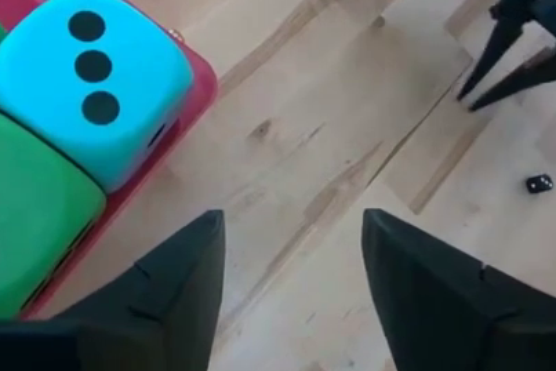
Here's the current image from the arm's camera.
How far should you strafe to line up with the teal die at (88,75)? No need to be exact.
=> Left 9 cm
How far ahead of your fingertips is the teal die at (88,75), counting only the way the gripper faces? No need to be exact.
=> 11 cm
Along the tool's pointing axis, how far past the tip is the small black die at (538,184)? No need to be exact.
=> 24 cm
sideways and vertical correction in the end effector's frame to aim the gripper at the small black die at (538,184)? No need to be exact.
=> Right 23 cm and down 10 cm
